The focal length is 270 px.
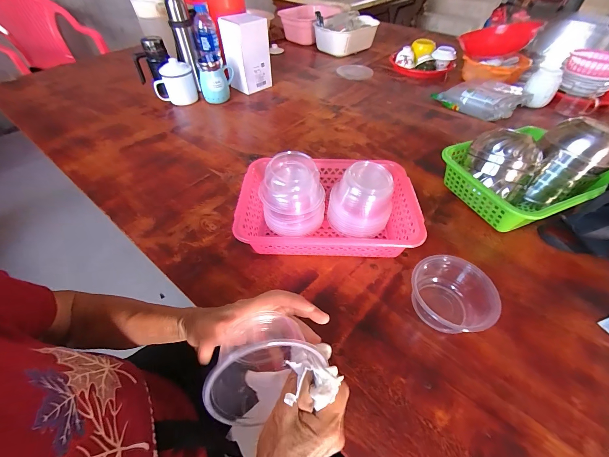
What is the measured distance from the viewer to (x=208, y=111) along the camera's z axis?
87.0 cm

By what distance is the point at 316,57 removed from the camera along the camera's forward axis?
1.241 metres

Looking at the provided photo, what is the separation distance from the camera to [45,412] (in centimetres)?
20.4

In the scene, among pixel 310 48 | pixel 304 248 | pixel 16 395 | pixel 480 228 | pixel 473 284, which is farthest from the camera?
pixel 310 48

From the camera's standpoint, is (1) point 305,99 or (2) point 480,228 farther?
(1) point 305,99

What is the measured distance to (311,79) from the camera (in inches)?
41.18

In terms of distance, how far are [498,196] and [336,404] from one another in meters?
0.458

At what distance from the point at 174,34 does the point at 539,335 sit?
3.776ft

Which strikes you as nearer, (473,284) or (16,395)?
(16,395)

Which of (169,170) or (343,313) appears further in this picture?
(169,170)

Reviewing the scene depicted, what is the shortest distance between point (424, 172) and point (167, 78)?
795mm

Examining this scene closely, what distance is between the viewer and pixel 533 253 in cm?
49.8

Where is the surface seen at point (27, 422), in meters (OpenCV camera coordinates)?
(-0.193, 0.135, 0.189)

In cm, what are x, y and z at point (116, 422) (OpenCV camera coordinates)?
(-17.6, 18.2, 25.4)

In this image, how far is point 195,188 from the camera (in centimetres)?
61.5

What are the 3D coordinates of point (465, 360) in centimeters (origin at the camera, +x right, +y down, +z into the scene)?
(22.1, 18.1, 37.5)

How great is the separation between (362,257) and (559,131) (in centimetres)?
46.4

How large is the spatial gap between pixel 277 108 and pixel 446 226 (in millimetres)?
627

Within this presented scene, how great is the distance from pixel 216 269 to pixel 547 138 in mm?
688

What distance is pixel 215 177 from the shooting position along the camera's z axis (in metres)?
0.638

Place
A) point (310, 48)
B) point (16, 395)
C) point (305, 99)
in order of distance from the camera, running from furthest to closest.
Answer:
point (310, 48) → point (305, 99) → point (16, 395)

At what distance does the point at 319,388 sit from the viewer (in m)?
0.253

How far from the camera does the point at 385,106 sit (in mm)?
892
